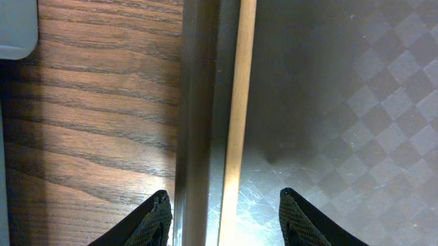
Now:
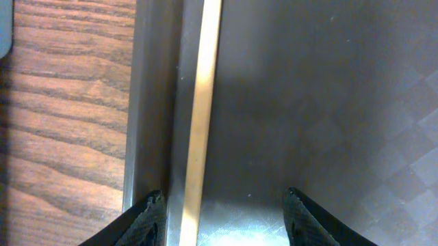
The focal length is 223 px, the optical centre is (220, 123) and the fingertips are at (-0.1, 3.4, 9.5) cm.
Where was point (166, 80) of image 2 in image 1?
[208, 71]
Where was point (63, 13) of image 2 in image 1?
[93, 6]
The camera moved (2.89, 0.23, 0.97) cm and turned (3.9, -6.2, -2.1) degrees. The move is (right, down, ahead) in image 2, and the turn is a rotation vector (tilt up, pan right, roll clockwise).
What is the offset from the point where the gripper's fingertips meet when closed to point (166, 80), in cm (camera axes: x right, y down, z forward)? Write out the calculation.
In image 1: (208, 71)
Lens distortion: small
Corrected for the turn = (208, 71) rotated by (-3.9, 6.2, 2.1) degrees = (234, 87)
Disparity in x = 234 - 166 = 68 px
Pixels from centre = 234 - 220 = 14 px
Depth = (focal length * move right - pixels from centre * move ahead) / disparity = (223 * 2.89 - 14 * 0.97) / 68 = (644.47 - 13.58) / 68 = 630.89 / 68 = 9.3 cm
Right of the camera = (x - centre x) * depth / focal length = (166 - 220) * 9.3 / 223 = -2.3 cm
Down from the camera = (y - centre y) * depth / focal length = (80 - 123) * 9.3 / 223 = -1.8 cm
From the fingertips = (right, down, depth) - fingertips = (-2.3, -1.8, 9.3) - (-0.1, 3.4, 9.5) = (-2.2, -5.2, -0.2) cm
If I closed now, would that point be between the fingertips? no
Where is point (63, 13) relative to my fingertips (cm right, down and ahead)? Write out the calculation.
In image 1: (93, 6)
Lens distortion: small
Corrected for the turn = (93, 6) rotated by (-3.9, 6.2, 2.1) degrees = (130, 26)
Disparity in x = 130 - 63 = 67 px
Pixels from centre = 130 - 220 = -90 px
Depth = (focal length * move right - pixels from centre * move ahead) / disparity = (223 * 2.89 - (-90) * 0.97) / 67 = (644.47 - (-87.3)) / 67 = 731.77 / 67 = 10.9 cm
Right of the camera: about -7.8 cm
Down from the camera: about -5.5 cm
From the fingertips = (right, down, depth) - fingertips = (-7.8, -5.5, 10.9) - (-0.1, 3.4, 9.5) = (-7.7, -8.9, 1.4) cm
If I closed now, would that point be between the fingertips? no
